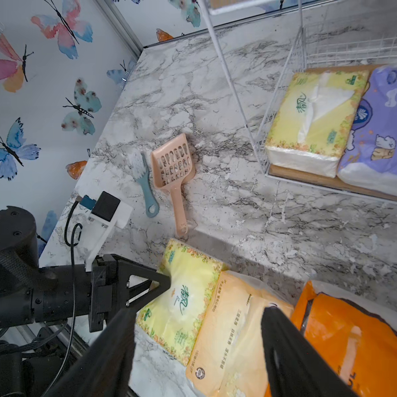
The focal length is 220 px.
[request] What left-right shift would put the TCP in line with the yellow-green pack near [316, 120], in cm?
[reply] Roughly 15.3 cm right for the yellow-green pack near [316, 120].
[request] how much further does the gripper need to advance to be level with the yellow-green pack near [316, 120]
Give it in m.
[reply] About 0.230 m, forward only.
